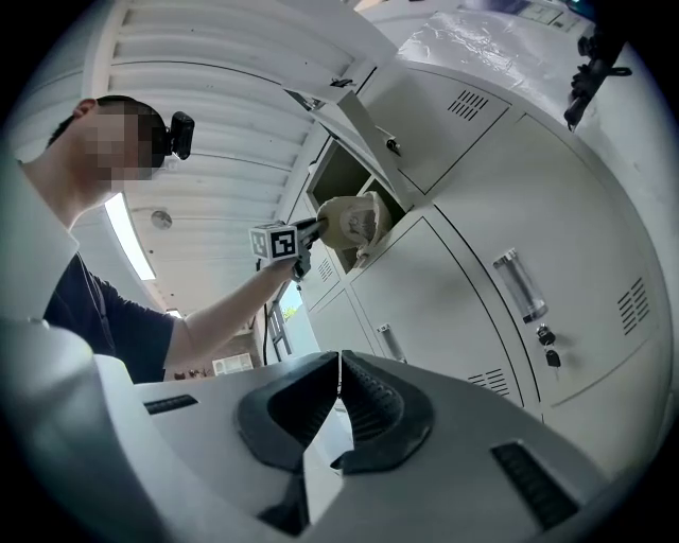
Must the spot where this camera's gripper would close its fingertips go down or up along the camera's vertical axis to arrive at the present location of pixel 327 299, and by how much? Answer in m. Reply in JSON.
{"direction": "down", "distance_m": 0.045}

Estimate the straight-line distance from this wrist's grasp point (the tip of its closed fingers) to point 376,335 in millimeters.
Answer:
330

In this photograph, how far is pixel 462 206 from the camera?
22.9 cm

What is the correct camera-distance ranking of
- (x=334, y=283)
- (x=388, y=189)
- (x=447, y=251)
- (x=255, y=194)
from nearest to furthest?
(x=447, y=251) < (x=388, y=189) < (x=334, y=283) < (x=255, y=194)

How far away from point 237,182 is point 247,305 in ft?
5.397

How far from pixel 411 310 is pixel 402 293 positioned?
0.041 m

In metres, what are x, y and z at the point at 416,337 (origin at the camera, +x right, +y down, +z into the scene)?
(0.163, 0.142, 0.313)

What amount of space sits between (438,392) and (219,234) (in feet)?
7.669

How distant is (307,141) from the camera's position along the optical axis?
1257mm

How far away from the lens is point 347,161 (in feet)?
1.874

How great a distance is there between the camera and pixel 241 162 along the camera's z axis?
1192mm

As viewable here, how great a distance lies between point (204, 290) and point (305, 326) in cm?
195.1

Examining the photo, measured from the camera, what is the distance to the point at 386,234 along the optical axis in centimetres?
36.4

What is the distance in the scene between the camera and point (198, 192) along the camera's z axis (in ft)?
3.883

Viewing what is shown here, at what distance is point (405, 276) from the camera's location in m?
0.331

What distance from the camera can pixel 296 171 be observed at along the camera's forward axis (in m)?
1.426

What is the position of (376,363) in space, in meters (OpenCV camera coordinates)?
(0.022, 0.056, 0.089)

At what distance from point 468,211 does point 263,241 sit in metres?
0.376

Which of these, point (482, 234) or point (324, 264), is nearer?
point (482, 234)

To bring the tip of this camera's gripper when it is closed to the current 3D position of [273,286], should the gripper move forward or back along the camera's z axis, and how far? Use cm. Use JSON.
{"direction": "forward", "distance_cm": 23.4}

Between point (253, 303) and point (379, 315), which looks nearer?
point (253, 303)

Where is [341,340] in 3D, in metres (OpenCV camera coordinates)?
(0.002, 0.231, 0.512)

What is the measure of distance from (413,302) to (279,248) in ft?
0.976

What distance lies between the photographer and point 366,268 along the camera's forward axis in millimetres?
416

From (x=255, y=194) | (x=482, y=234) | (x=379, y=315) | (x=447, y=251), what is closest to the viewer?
(x=482, y=234)

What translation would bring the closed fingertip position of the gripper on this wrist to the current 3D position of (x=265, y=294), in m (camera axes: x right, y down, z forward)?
(-0.156, -0.004, 0.223)

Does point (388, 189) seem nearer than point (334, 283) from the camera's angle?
Yes
